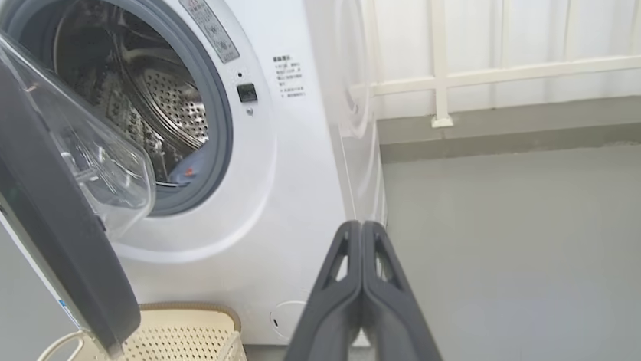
How far does the spot at pixel (602, 307) lie from the point of view of this shot?
(A) 592 mm (B) 126 mm (C) 273 mm (D) 58 mm
A
Could you tell me how far apart the spot at pixel (471, 185) and the spot at pixel (176, 205) really are?
(A) 1450 mm (B) 229 mm (C) 784 mm (D) 424 mm
C
Does the spot at pixel (596, 135) sit beyond the 2000 mm mark from the camera?
(A) Yes (B) No
B
Quick check: how far is the spot at pixel (541, 26) from the spot at pixel (292, 270)?
(A) 712 mm (B) 2209 mm (C) 1039 mm (D) 1515 mm
C
Find the depth of the spot at pixel (292, 270).
(A) 970 mm (B) 552 mm
B
Would you say the spot at pixel (471, 185) sits under 500 mm away from the camera?
(A) Yes (B) No
B
